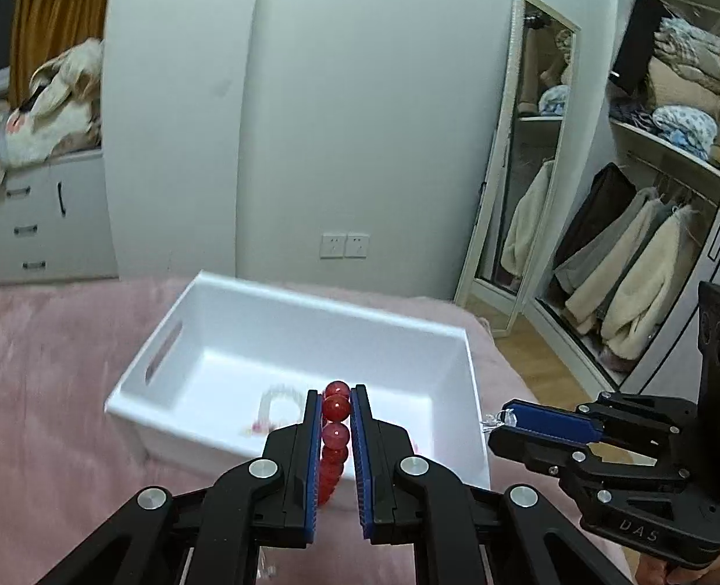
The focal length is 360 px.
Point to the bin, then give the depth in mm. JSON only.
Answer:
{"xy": [221, 328], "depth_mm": 371}

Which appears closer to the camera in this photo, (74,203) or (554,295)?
(74,203)

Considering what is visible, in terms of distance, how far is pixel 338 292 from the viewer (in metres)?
0.540

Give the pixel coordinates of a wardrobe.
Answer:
(646, 258)

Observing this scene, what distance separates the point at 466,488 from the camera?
0.073 metres

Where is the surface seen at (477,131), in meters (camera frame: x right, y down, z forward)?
(0.424, -0.570, 1.127)

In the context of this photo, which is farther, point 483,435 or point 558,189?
point 558,189

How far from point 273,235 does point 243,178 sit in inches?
8.73

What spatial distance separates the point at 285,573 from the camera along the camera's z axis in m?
0.216

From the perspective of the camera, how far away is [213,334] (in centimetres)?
37.7

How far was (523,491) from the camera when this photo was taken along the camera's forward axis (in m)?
0.067

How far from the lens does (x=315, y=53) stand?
0.851 m

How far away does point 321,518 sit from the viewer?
0.263 metres

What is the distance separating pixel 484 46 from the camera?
94.4 cm

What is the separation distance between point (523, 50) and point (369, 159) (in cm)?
139.9

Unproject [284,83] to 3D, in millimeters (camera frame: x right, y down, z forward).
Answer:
(-201, -600, 878)

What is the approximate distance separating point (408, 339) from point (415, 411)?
9.3 cm

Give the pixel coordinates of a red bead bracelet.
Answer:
(335, 435)

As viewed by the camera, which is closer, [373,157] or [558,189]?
[373,157]

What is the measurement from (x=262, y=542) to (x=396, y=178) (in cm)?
119.5
